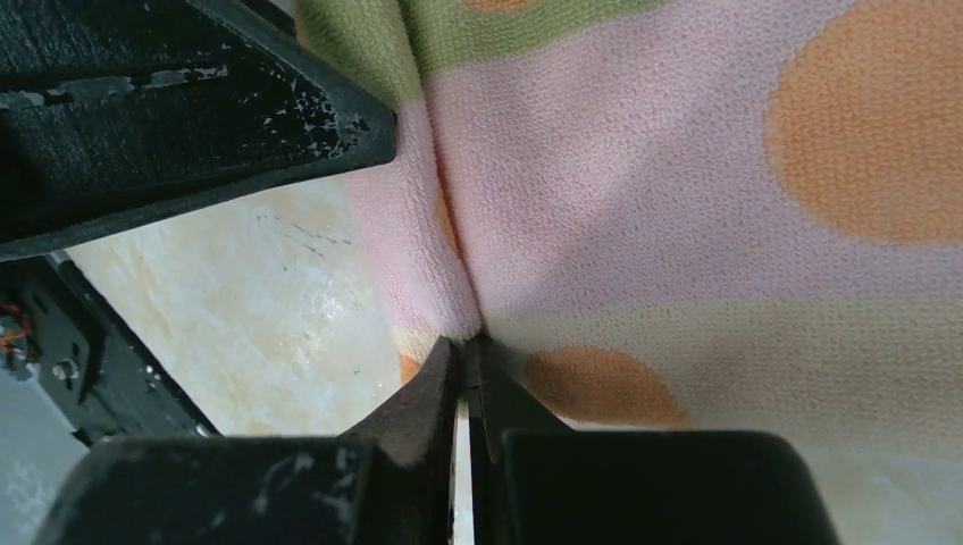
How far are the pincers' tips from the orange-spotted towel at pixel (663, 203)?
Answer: 72 mm
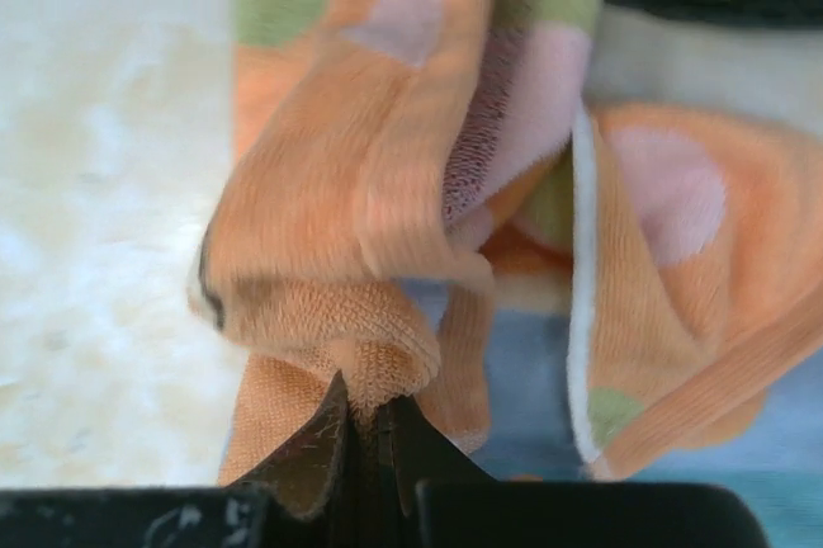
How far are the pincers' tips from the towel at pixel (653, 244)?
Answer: 89 mm
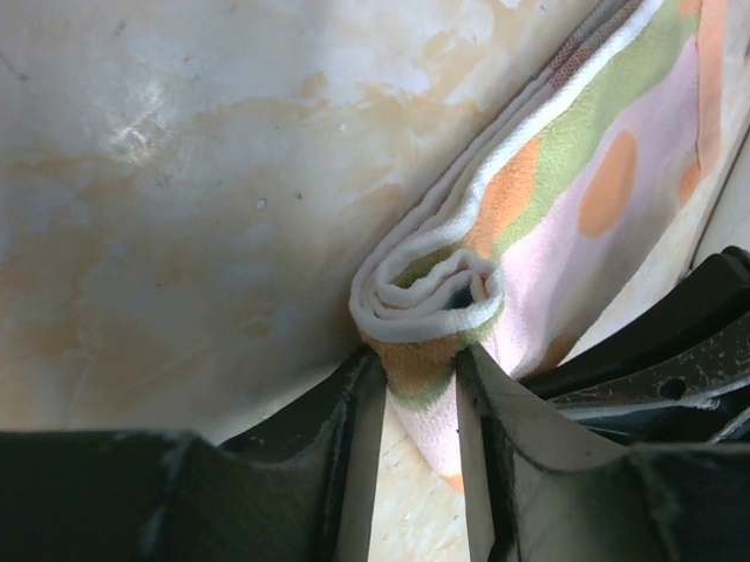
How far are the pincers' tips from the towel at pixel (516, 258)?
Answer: 49 mm
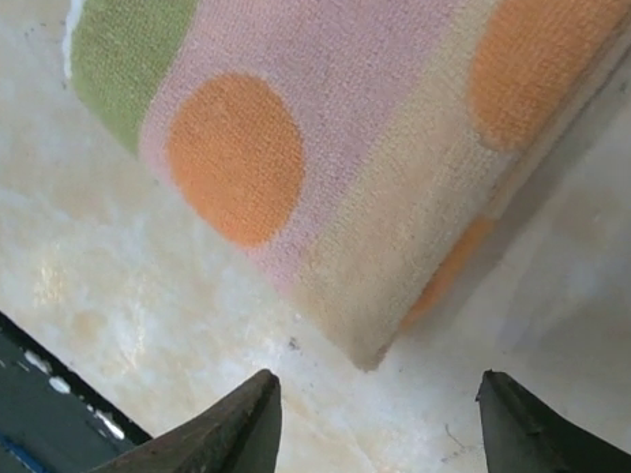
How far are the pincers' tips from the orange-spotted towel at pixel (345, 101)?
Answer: 68 mm
